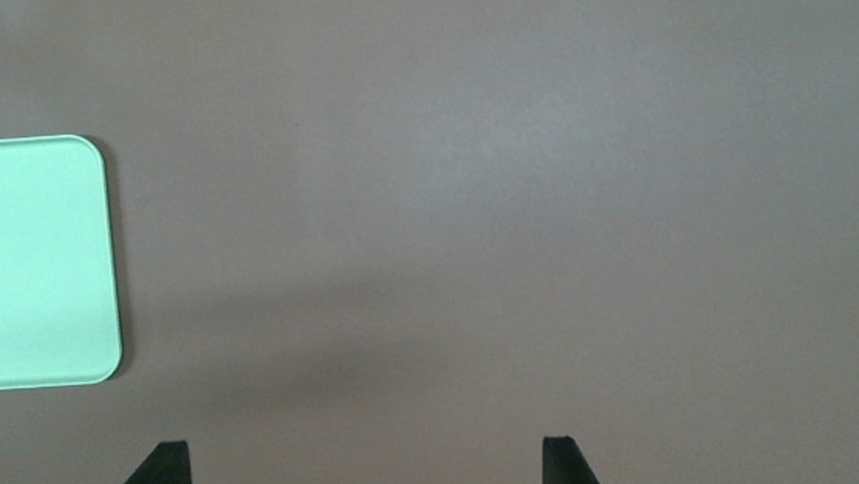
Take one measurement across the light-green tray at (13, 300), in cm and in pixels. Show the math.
Real size ≈ 26.6 cm
Edge pixels: (0, 140), (16, 387)
Apparent size = √((16 - 0)² + (387 - 140)²) = 248 px
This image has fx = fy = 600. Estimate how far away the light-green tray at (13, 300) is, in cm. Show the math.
Distance = focal length × real size / apparent size = 600 × 26.6 / 248 = 64.4 cm
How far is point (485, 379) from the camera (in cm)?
64.2
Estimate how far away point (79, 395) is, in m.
0.65
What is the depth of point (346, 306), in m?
0.64
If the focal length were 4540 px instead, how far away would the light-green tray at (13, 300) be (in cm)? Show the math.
Distance = focal length × real size / apparent size = 4540 × 26.6 / 248 = 487.0 cm
